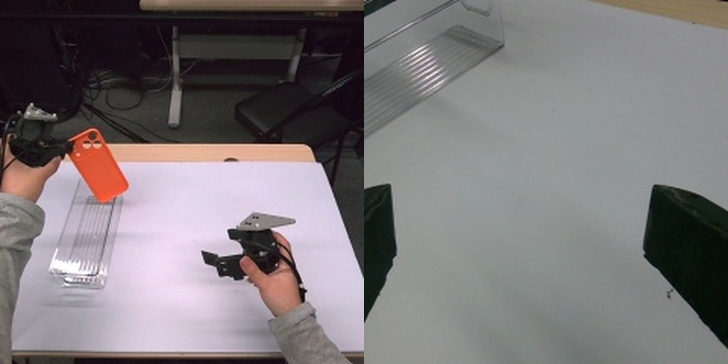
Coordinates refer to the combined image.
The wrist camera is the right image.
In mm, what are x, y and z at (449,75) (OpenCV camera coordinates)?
(-103, -115, 340)

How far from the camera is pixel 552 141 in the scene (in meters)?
0.271

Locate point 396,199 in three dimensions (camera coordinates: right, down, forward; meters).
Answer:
(-0.116, 0.014, 0.242)

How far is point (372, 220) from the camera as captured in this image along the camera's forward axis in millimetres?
74

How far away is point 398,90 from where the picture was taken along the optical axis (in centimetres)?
33.1

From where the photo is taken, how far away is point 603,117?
0.934 ft

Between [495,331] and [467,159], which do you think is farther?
[467,159]

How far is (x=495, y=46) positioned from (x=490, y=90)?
7.9 cm

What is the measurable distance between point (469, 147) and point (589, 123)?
101mm

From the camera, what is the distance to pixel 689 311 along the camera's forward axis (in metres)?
0.188

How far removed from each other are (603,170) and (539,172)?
0.046 meters

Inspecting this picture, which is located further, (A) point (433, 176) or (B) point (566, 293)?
(A) point (433, 176)

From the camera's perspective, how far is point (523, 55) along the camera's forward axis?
353 mm

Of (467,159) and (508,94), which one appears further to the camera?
(508,94)

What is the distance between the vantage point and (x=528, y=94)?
311 millimetres

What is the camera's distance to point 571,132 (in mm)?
276

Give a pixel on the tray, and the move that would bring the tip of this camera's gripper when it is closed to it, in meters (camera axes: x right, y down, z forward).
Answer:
(367, 84), offset (-0.189, -0.117, 0.229)

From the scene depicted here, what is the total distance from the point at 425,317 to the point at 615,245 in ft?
0.404
